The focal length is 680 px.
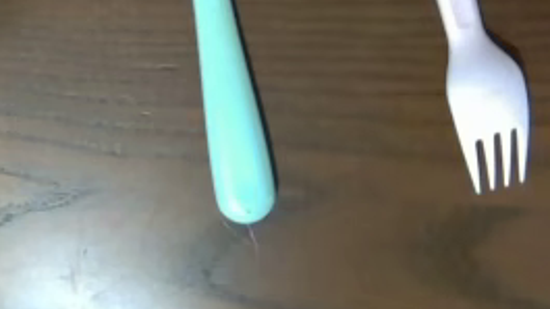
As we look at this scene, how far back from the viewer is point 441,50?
25.5 centimetres

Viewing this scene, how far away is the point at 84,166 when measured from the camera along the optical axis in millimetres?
252

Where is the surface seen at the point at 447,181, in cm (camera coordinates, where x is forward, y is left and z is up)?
(26.6, -6.2, -1.1)

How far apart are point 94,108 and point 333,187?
0.095m

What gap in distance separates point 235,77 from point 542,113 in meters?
0.110

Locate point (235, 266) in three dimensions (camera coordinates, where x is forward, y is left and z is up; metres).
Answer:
(0.266, 0.016, -0.044)

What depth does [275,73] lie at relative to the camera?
0.827ft

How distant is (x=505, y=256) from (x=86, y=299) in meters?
0.164

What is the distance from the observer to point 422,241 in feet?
0.885

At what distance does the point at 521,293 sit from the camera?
277 millimetres

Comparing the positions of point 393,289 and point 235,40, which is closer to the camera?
point 235,40

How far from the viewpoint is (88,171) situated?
0.829 feet

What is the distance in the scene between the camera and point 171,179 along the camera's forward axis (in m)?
0.256

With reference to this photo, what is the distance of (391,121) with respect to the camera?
25.9cm

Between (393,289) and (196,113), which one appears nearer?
(196,113)

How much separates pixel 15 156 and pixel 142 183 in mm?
50

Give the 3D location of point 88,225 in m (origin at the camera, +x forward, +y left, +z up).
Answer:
(0.257, 0.074, -0.028)

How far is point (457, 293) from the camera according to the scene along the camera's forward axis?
0.275m

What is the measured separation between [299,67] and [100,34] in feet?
0.241
